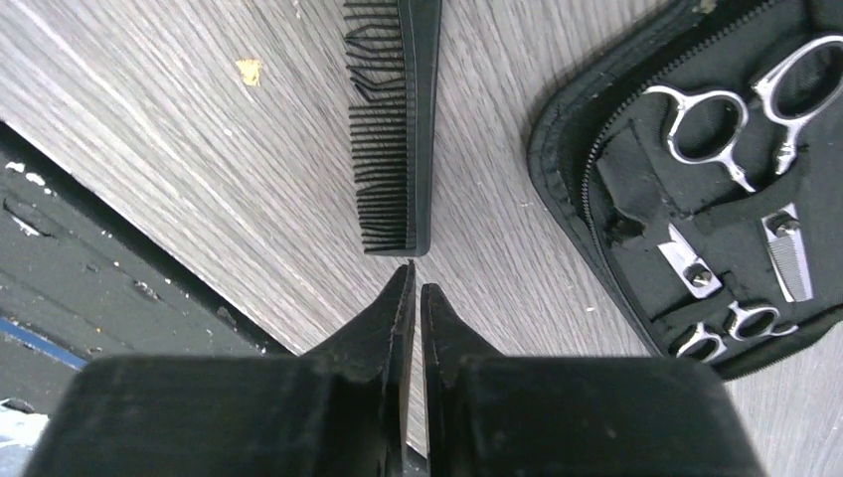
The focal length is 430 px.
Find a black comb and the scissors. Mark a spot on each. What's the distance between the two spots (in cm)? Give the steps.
Black comb: pixel (394, 37), depth ≈ 11.4 cm
Scissors: pixel (794, 121), depth ≈ 13.5 cm
Offset in the image plane ≈ 12.6 cm
Depth offset = 13.5 - 11.4 = 2.1 cm
Distance = √(offset in the image plane² + depth offset²) = √(12.6² + 2.1²) = 12.8 cm
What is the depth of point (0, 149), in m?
0.117
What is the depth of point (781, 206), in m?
0.158
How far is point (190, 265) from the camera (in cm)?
15.3
